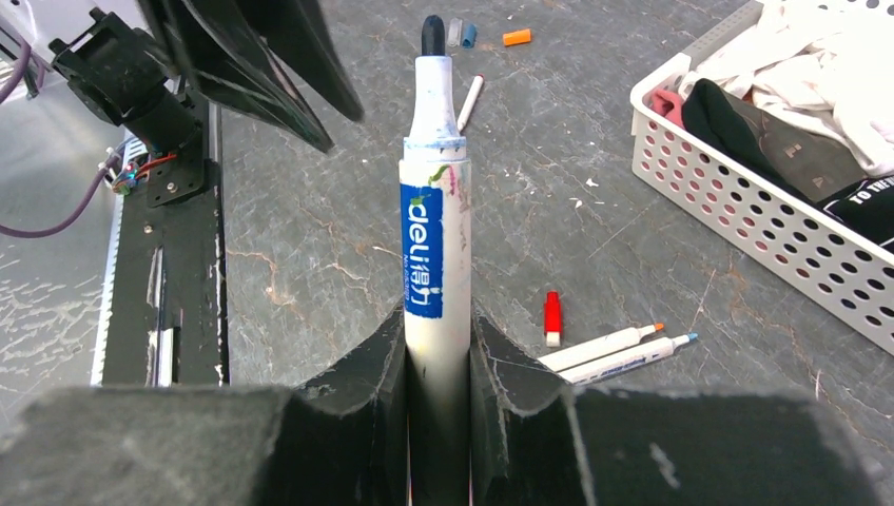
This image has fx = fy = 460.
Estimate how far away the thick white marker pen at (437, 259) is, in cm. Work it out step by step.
Actual size ≈ 1.4 cm
Endpoints: (403, 261), (470, 259)
Size in the image = √((470 − 403)² + (261 − 259)²) = 67 px
Depth = focal length × actual size ÷ size in the image = 460 × 1.4 ÷ 67 = 9.6 cm
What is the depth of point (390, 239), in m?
0.417
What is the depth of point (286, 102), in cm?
24.3
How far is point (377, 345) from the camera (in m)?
0.100
